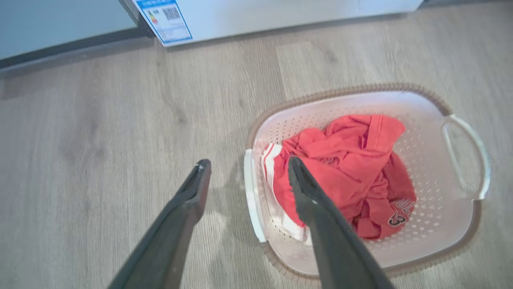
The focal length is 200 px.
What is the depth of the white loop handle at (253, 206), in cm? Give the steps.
True size ≈ 10.8 cm
Edges: (245, 152), (259, 241)
Apparent size = √((259 - 245)² + (241 - 152)²) = 90 px
Distance = focal length × true size / apparent size = 200 × 10.8 / 90 = 24.0 cm
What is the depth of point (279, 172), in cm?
33.5
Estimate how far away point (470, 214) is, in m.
0.24
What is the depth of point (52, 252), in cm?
38.6
